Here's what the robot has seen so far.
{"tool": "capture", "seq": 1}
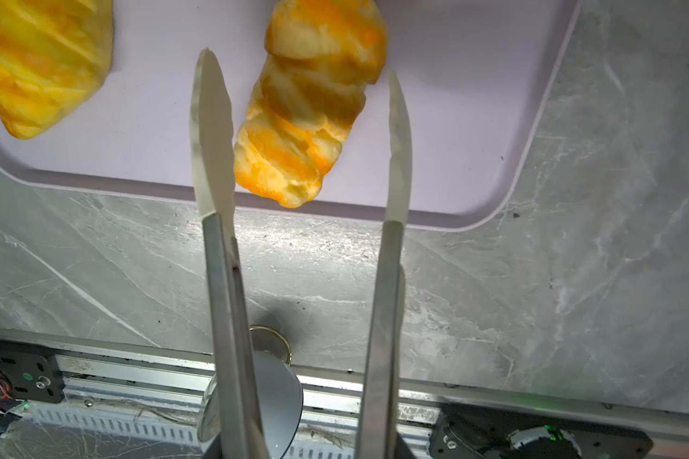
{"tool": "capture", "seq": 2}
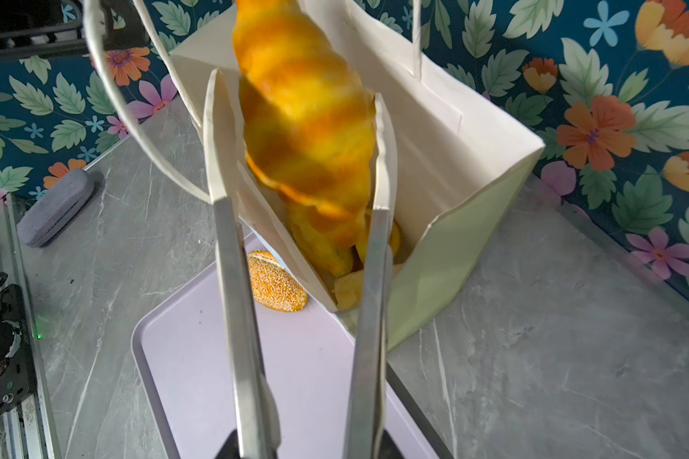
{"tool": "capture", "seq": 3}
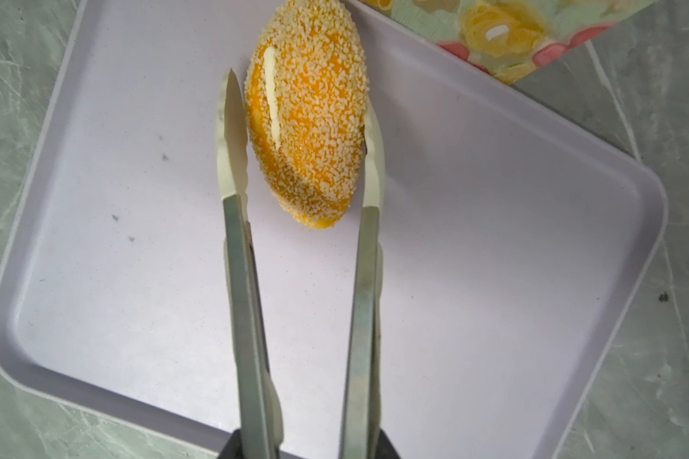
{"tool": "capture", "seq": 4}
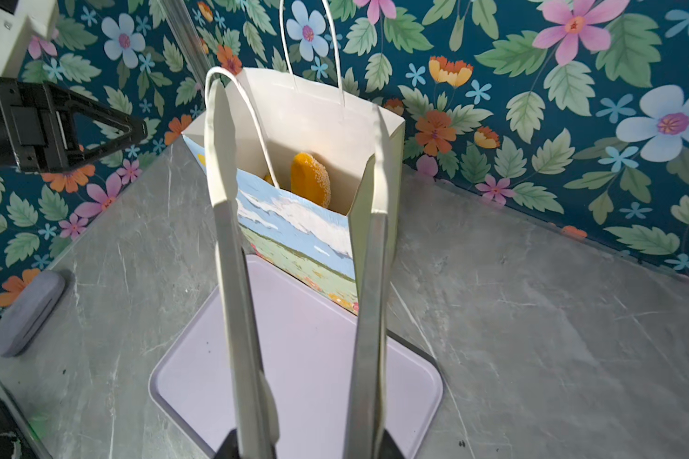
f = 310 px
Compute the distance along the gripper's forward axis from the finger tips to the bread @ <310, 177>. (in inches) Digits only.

14.0

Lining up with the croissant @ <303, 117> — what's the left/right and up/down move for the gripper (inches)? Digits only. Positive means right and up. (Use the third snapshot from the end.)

[+0.0, +3.1]

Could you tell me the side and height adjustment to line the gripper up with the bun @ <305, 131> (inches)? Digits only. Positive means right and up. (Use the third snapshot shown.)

[+0.1, +2.9]

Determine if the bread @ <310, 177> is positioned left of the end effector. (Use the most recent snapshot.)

nope

